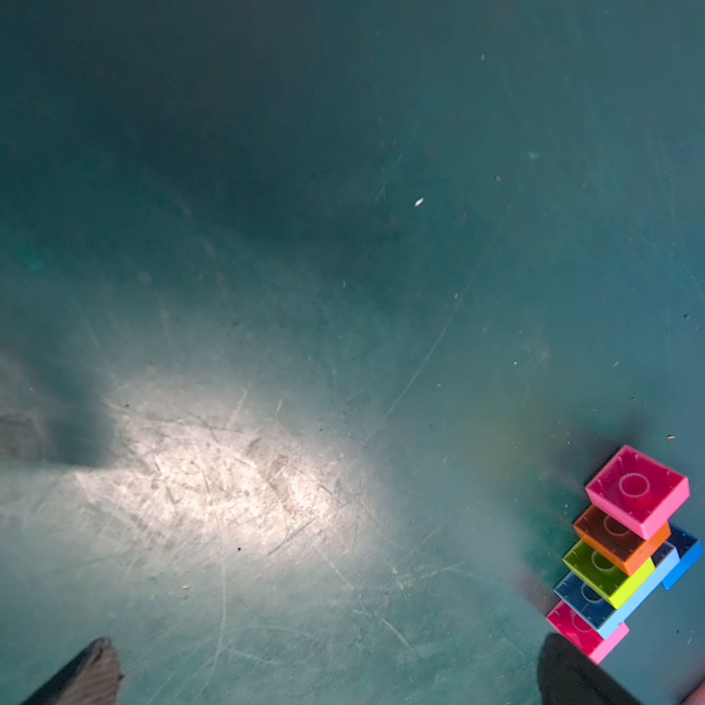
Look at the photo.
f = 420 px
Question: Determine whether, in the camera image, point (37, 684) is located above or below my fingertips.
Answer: Below

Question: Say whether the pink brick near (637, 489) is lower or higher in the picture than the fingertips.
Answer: Higher

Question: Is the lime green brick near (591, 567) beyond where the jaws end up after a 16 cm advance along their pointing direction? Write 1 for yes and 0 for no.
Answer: 0

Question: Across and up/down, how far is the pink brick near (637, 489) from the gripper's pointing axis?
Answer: Right 15.6 cm, down 5.0 cm

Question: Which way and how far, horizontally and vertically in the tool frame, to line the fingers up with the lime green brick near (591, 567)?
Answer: Right 15.2 cm, down 10.7 cm

